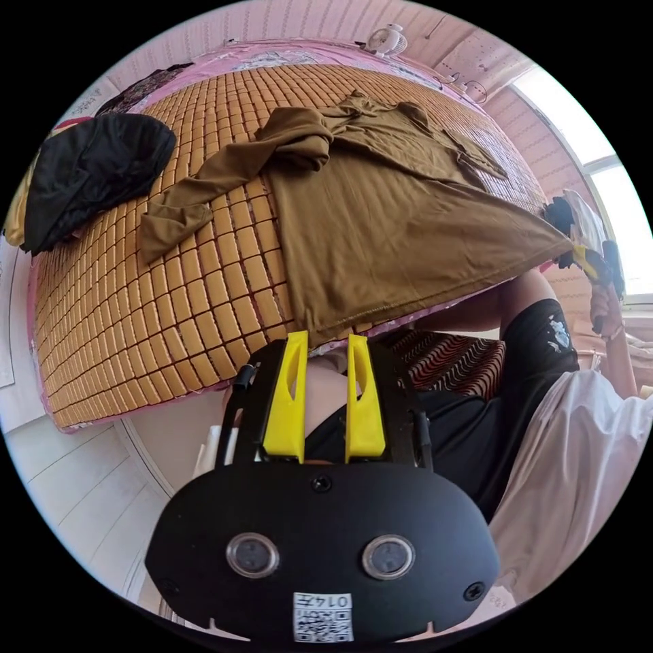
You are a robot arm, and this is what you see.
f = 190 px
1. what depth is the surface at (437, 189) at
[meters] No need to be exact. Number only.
0.25
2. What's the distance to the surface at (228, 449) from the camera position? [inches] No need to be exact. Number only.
2
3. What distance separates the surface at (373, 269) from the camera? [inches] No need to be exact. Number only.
9
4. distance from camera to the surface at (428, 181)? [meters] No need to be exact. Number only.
0.24
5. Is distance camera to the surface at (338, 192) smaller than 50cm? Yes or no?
yes
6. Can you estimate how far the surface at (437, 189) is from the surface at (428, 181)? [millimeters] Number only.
21
